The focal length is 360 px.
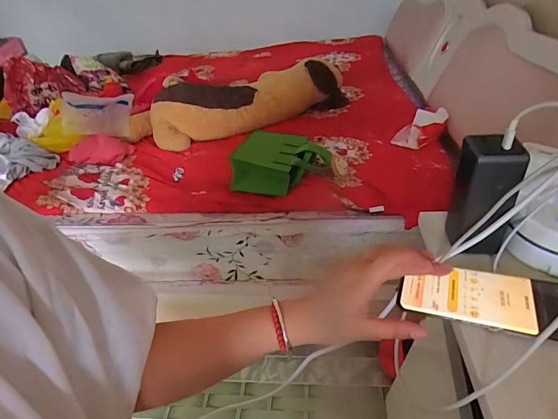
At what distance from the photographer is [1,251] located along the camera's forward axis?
19.1 cm

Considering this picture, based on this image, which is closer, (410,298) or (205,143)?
(410,298)

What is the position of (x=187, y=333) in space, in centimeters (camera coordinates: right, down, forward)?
(-9.9, 13.4, 39.2)

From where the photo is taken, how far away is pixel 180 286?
42.04 inches

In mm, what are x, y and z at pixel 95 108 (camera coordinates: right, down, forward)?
(-711, -391, 1402)

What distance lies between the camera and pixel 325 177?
102.4 centimetres

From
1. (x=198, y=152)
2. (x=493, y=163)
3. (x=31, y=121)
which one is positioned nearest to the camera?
(x=493, y=163)

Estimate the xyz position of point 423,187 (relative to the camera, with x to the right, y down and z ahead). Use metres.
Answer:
(0.393, -0.061, 0.985)

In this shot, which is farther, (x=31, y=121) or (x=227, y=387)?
(x=31, y=121)

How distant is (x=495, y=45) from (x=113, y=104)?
51.96 inches

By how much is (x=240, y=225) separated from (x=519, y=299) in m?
0.699

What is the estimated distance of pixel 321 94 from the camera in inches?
60.99

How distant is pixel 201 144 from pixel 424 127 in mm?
792

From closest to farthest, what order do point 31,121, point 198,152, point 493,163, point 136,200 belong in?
point 493,163
point 136,200
point 198,152
point 31,121

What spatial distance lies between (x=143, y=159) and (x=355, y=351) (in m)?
1.000

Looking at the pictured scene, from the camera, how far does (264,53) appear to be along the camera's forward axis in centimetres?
249.6

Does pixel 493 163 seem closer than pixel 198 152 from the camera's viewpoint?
Yes

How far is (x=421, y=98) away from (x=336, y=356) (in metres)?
1.155

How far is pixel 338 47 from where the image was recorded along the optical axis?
8.344ft

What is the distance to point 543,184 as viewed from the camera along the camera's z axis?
37.0cm

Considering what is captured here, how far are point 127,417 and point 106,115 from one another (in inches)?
51.96

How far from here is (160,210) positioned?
1066 millimetres

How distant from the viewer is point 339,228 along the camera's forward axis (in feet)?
2.996
